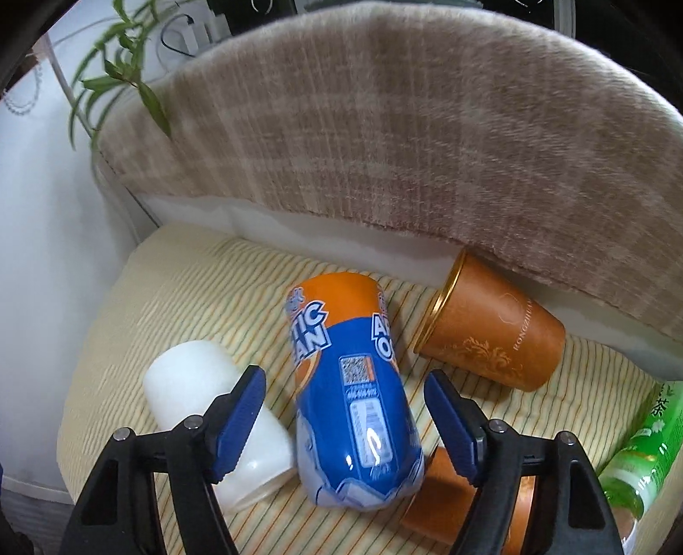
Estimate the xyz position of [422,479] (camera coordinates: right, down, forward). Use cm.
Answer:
(4.0, 9.7, 9.7)

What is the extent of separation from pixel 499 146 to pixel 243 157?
16.3cm

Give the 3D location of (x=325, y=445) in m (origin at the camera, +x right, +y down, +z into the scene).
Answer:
(-0.007, 0.074, 0.101)

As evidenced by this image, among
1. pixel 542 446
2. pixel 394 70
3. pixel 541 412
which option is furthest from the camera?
pixel 541 412

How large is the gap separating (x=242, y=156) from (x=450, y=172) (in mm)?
140

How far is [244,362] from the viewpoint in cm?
20.1

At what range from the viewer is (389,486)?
87 millimetres

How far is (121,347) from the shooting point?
0.22 m

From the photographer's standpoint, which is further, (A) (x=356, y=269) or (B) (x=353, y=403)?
(A) (x=356, y=269)

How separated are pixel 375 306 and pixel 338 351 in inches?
1.42

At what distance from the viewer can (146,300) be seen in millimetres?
259

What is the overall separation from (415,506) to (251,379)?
100mm

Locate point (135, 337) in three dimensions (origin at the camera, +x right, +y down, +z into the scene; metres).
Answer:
(-0.231, 0.063, 0.228)

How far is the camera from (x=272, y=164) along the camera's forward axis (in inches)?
6.55

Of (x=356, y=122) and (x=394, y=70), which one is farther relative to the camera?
(x=356, y=122)

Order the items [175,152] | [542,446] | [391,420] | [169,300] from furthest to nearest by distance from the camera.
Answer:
[169,300] > [175,152] > [391,420] > [542,446]

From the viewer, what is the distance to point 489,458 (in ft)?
0.16

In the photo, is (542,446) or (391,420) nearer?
(542,446)

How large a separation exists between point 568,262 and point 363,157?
134 millimetres

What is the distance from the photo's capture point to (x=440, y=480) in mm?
96

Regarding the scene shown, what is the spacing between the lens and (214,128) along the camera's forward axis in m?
0.15

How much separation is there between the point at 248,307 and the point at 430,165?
189 millimetres

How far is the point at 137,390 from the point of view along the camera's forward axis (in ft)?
0.63
